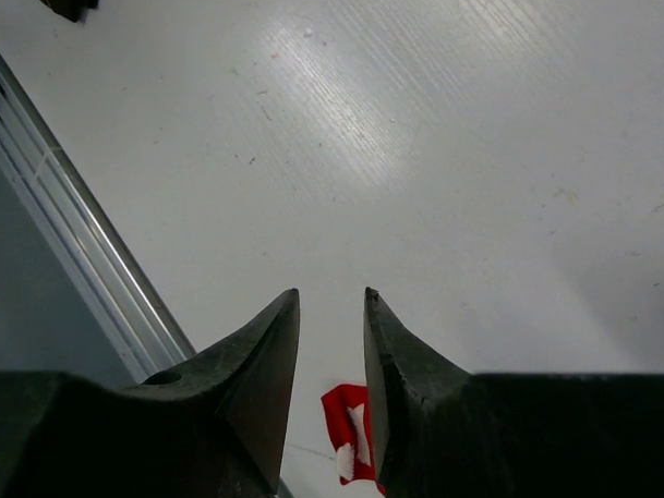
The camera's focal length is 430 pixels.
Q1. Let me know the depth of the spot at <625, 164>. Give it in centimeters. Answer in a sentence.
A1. The spot at <625, 164> is at a depth of 22 centimeters.

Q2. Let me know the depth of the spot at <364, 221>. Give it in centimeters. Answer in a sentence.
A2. The spot at <364, 221> is at a depth of 30 centimeters.

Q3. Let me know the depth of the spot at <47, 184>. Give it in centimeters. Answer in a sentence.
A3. The spot at <47, 184> is at a depth of 48 centimeters.

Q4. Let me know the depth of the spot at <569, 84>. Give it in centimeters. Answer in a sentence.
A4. The spot at <569, 84> is at a depth of 23 centimeters.

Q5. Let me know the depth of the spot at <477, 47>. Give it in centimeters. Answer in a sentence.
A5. The spot at <477, 47> is at a depth of 24 centimeters.

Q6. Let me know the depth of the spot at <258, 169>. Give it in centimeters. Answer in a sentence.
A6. The spot at <258, 169> is at a depth of 34 centimeters.

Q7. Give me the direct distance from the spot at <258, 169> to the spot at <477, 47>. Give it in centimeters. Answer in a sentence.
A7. Taking depth into account, the spot at <258, 169> and the spot at <477, 47> are 18 centimeters apart.

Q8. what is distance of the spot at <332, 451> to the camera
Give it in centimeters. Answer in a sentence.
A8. From the viewpoint of this photo, the spot at <332, 451> is 36 centimeters away.

